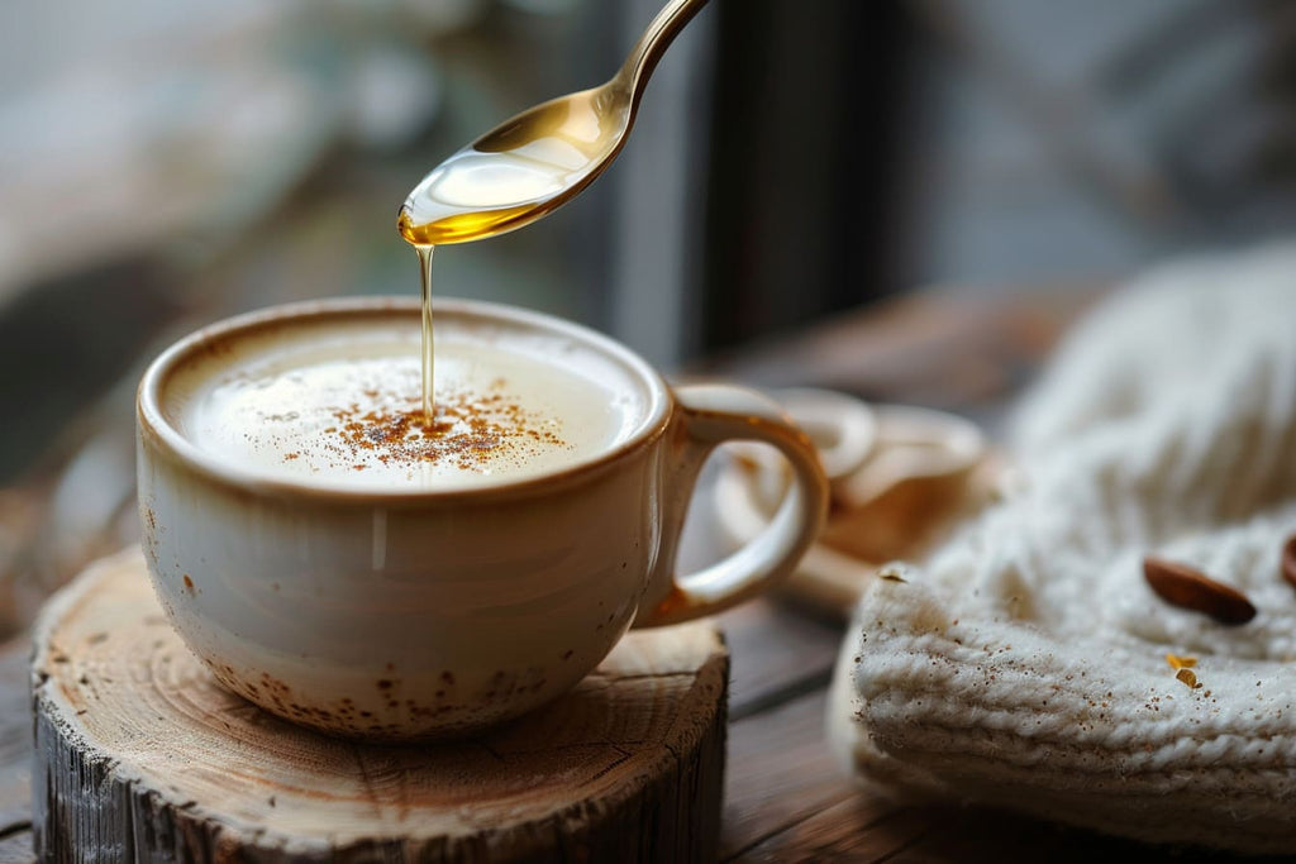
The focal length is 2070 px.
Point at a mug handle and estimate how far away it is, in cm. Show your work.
Location: (680, 482)
Opposite edges: (705, 614), (754, 391)
Size in pixels = sqrt((754 - 705)**2 + (614 - 391)**2) = 228 px
Physical size ~ 4.3 cm
Distance from the camera = focal length * physical size / size in pixels = 2070 * 4.3 / 228 = 39.0 cm
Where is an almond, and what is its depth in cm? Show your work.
Location: (1196, 591)
Opposite edges: (1143, 568), (1253, 616)
Size in pixels = sqrt((1253 - 1143)**2 + (616 - 568)**2) = 120 px
Physical size ~ 2.3 cm
Distance from the camera = focal length * physical size / size in pixels = 2070 * 2.3 / 120 = 39.7 cm
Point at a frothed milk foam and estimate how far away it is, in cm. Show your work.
Location: (381, 416)
Opposite edges: (167, 400), (646, 409)
Size in pixels = sqrt((646 - 167)**2 + (409 - 400)**2) = 479 px
Physical size ~ 8.7 cm
Distance from the camera = focal length * physical size / size in pixels = 2070 * 8.7 / 479 = 37.6 cm
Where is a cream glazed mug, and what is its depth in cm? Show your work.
Location: (447, 553)
Opposite edges: (152, 574), (825, 506)
Size in pixels = sqrt((825 - 152)**2 + (574 - 506)**2) = 676 px
Physical size ~ 11.2 cm
Distance from the camera = focal length * physical size / size in pixels = 2070 * 11.2 / 676 = 34.3 cm
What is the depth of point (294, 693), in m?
0.349
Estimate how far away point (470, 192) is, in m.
0.375
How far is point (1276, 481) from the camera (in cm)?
47.6
